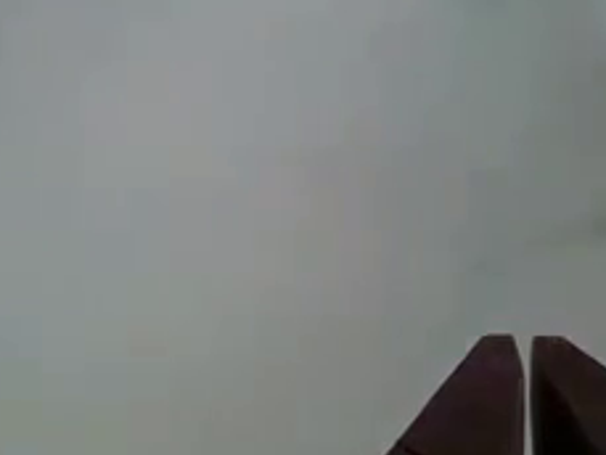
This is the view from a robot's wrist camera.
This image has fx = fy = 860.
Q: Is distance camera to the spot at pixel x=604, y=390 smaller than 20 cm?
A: Yes.
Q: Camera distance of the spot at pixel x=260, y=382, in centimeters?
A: Approximately 33.0 cm.
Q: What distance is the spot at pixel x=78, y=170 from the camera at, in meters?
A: Approximately 0.385 m.
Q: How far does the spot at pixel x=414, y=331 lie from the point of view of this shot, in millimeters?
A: 350 mm.
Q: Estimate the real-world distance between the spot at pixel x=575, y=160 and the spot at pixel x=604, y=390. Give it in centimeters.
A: Roughly 35.9 cm.
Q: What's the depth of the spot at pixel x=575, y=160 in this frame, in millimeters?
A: Close to 422 mm.
